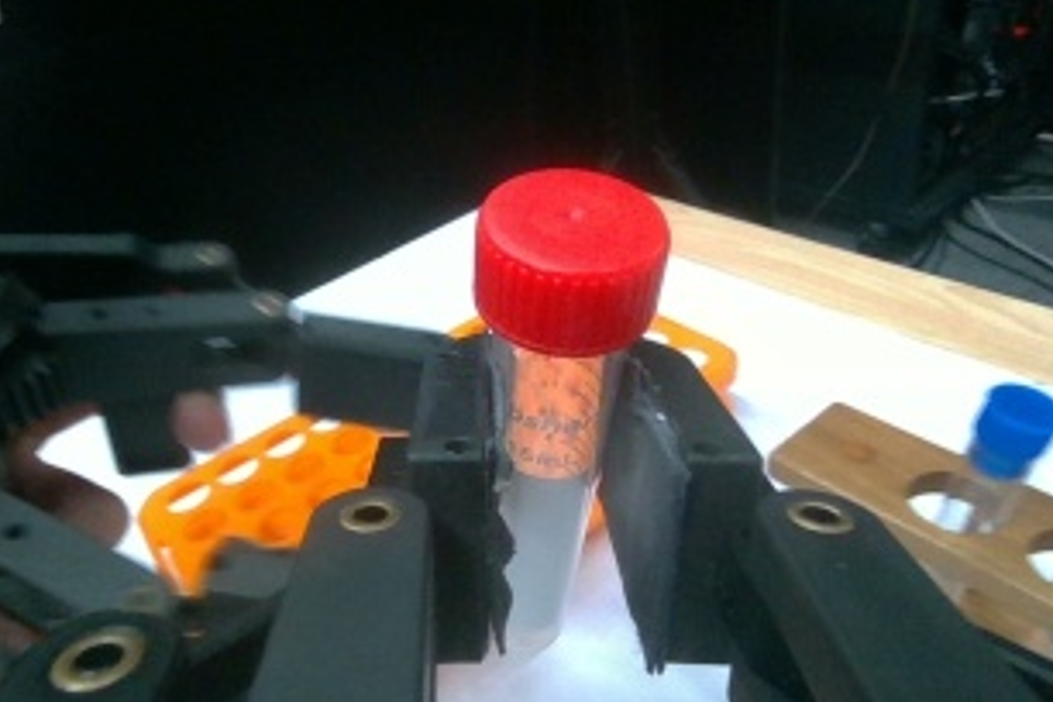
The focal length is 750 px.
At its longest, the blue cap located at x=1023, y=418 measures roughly 2.2 centimeters.
